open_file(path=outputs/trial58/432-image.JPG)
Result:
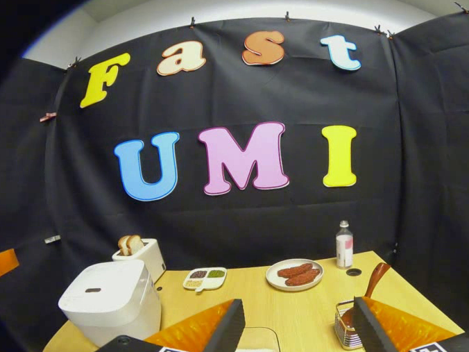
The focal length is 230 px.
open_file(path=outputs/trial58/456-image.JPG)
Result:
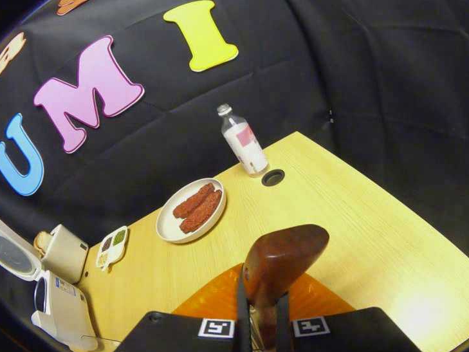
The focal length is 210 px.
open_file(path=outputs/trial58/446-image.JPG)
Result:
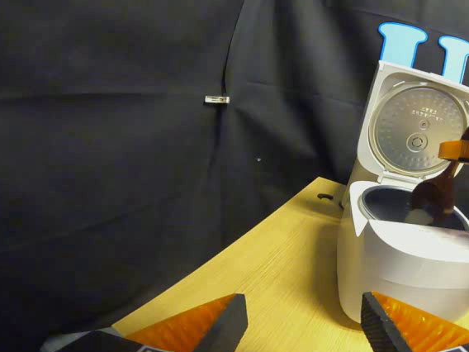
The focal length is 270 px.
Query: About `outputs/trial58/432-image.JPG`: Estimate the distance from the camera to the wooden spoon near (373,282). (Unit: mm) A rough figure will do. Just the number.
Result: 329
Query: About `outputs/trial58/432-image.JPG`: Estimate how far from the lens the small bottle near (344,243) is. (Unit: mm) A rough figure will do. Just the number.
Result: 654
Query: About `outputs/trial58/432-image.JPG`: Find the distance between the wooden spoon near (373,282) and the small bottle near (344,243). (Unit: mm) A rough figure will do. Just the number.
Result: 341
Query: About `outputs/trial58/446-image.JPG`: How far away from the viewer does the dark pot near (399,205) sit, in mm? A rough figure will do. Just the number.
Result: 424
